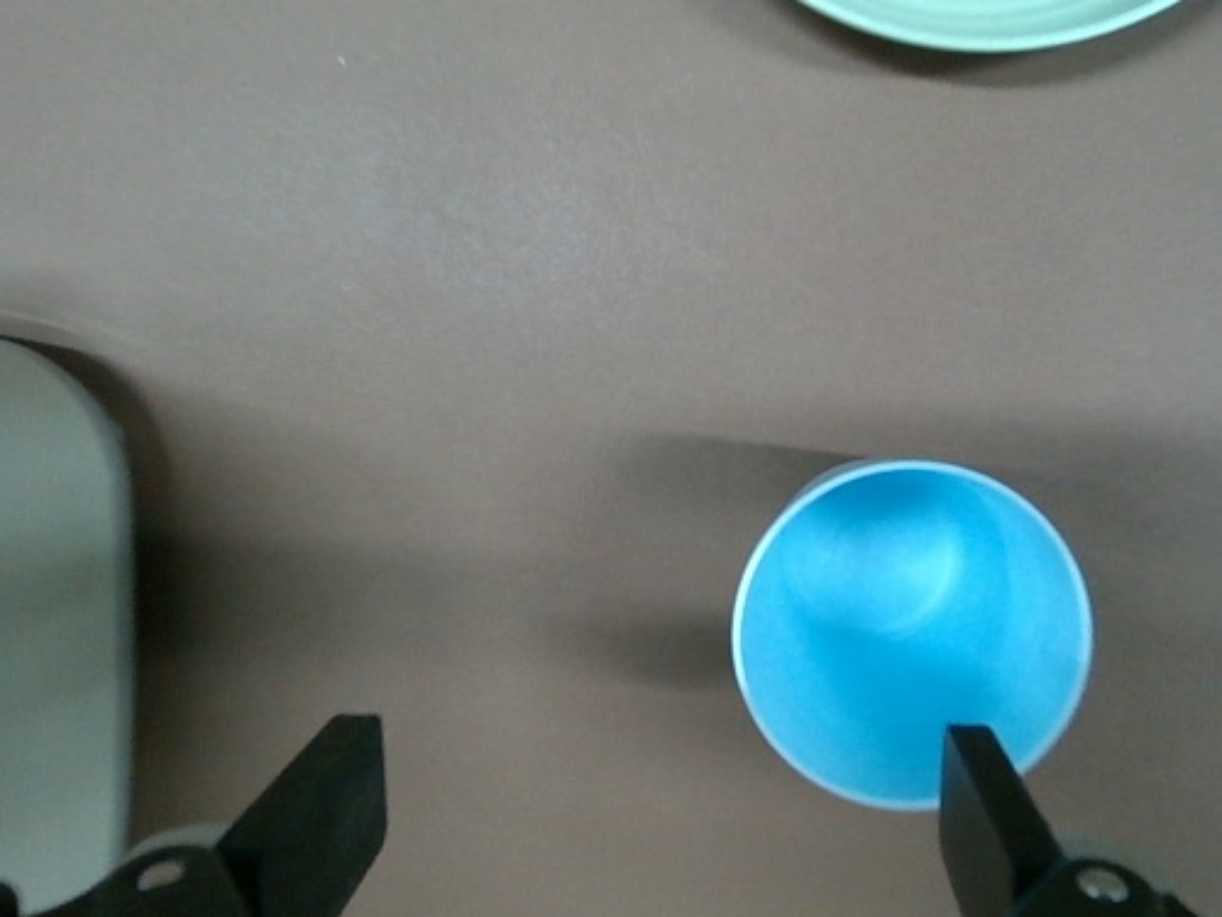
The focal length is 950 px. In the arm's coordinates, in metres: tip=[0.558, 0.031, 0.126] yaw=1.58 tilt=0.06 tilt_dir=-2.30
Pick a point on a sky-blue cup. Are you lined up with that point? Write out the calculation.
Sky-blue cup: pixel (915, 602)
Going straight down, the gripper lands at: (710, 601)
Error right in the picture ≈ 0.062 m
Error up in the picture ≈ 0.000 m
Picture right, in the arm's axes = (cos(yaw), sin(yaw)) = (cos(1.58), sin(1.58)) = (-0.009, 1.000)
Picture up, in the arm's axes = (-sin(yaw), cos(yaw)) = (-1.000, -0.009)
Move = error right · picture right + error up · picture up = 0.062 · (-0.009, 1.000) + 0.000 · (-1.000, -0.009) = (-0.001, 0.062) m
Target = tip + move = (0.558, 0.031) + (-0.001, 0.062) = (0.557, 0.093) m
Distance to move = √((-0.001)² + 0.062²) = 0.062 m
Lined up (within 0.02 m)? 0.062 ≥ 0.02, so no
